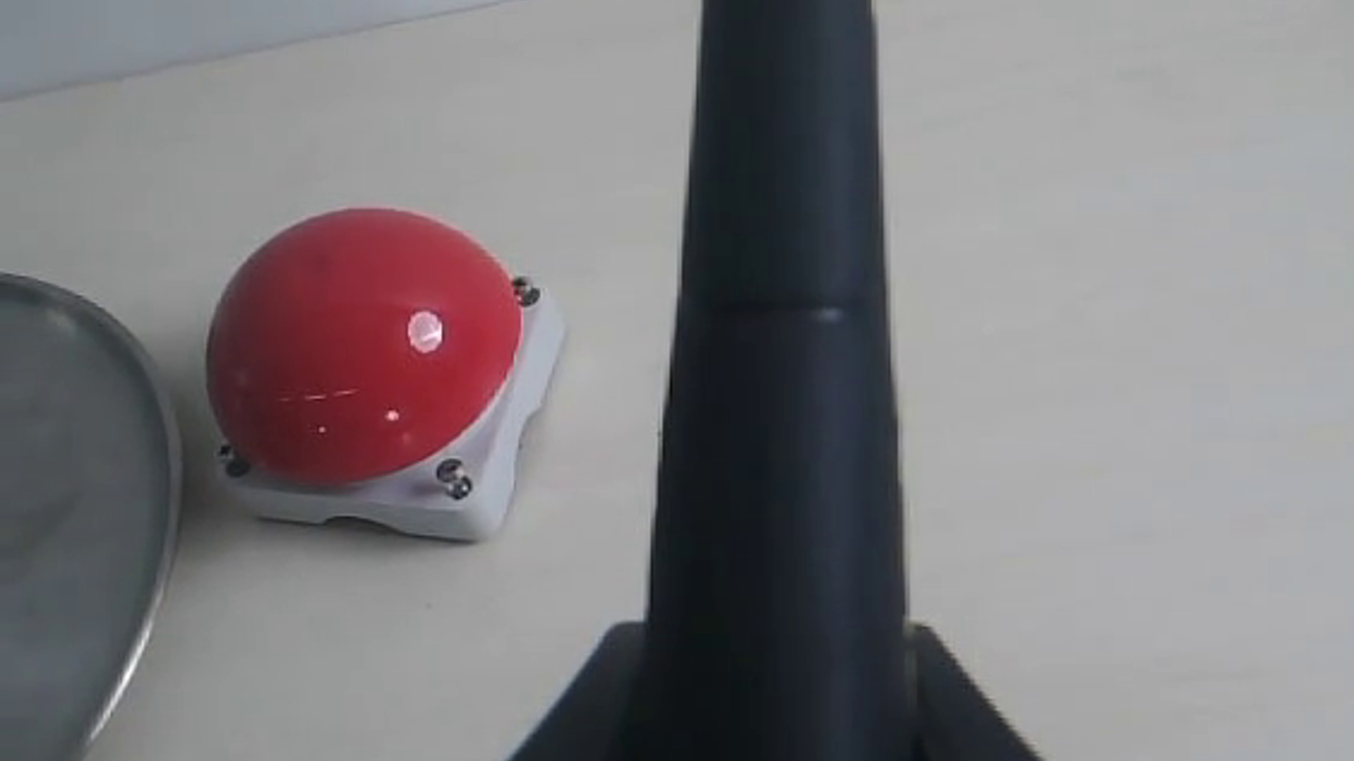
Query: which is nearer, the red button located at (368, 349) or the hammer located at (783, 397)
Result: The hammer.
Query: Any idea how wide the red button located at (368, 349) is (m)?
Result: Approx. 0.097 m.
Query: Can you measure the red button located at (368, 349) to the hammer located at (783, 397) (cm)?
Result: Approx. 25.9 cm.
